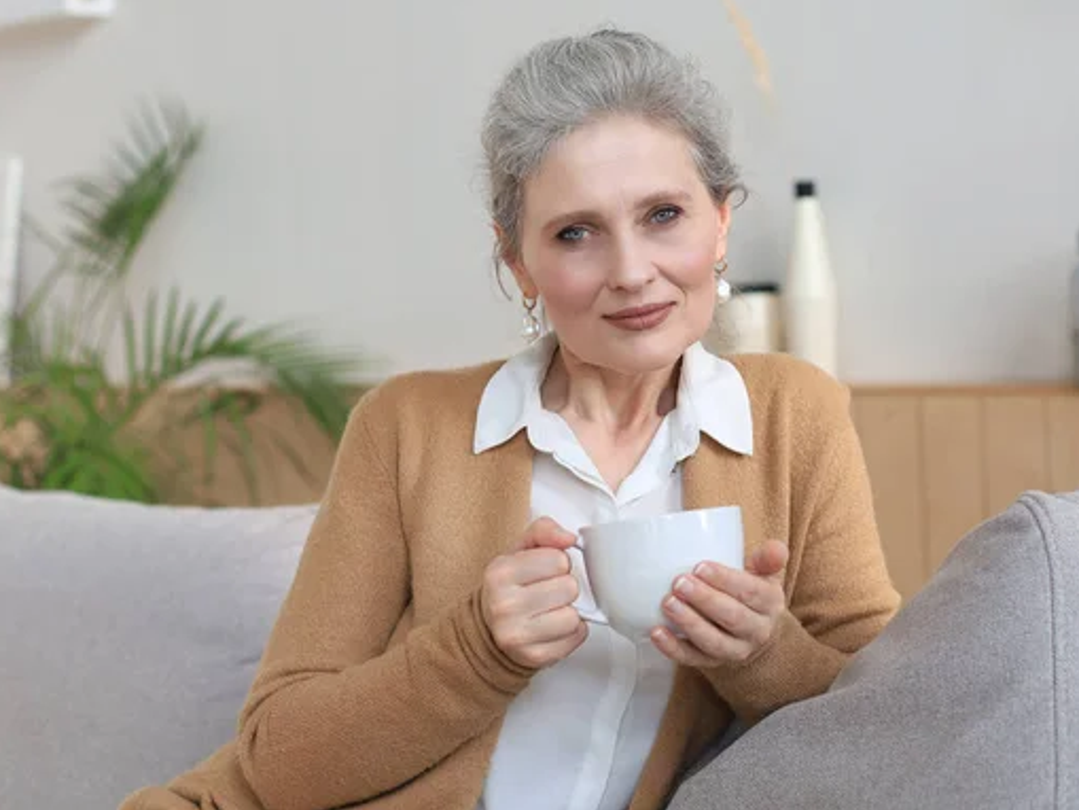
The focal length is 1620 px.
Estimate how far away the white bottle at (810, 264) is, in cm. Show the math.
Opposite edges: (811, 179), (811, 363)
Actual span ≈ 28.3 cm
Apparent span = 363 - 179 = 184 px
Depth = focal length × actual span / apparent span = 1620 × 28.3 / 184 = 249.2 cm
